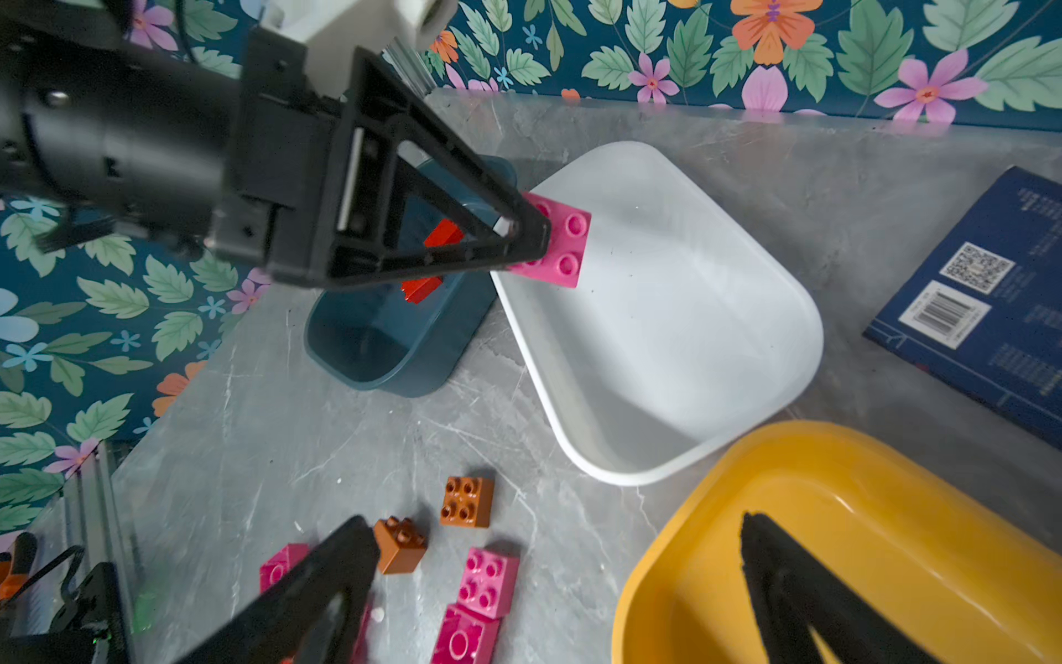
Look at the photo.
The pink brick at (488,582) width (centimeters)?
3.6
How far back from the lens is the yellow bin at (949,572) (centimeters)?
18.1
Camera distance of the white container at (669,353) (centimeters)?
28.8
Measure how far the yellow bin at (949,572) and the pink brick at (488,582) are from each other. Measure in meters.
0.249
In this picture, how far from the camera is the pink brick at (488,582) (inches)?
9.8
